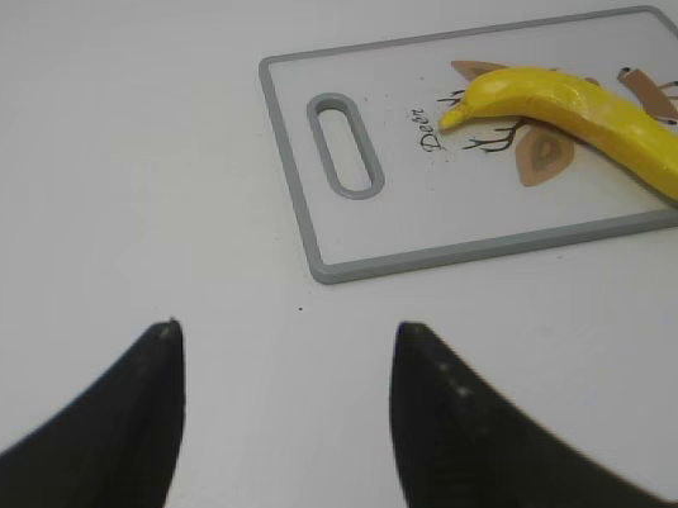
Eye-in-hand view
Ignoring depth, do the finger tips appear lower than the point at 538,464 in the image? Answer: No.
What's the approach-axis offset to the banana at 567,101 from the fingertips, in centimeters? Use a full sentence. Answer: The axial distance from the jaws to the banana at 567,101 is 34.1 cm.
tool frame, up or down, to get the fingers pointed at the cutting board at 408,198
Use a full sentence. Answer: For pointing at the cutting board at 408,198, the required vertical shift in the gripper frame is down.
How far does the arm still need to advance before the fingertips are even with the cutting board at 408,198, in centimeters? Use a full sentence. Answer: The fingertips would draw even with the cutting board at 408,198 after a forward move of 30.3 cm.
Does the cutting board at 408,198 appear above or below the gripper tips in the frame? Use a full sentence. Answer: The cutting board at 408,198 appears above the gripper tips in the frame.
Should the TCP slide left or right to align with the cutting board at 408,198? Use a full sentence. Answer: Compared with the jaws, the cutting board at 408,198 is off to the right.
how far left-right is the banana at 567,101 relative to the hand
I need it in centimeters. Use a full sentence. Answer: The arm's lateral step to align the jaws with the banana at 567,101 is 20.2 cm right.
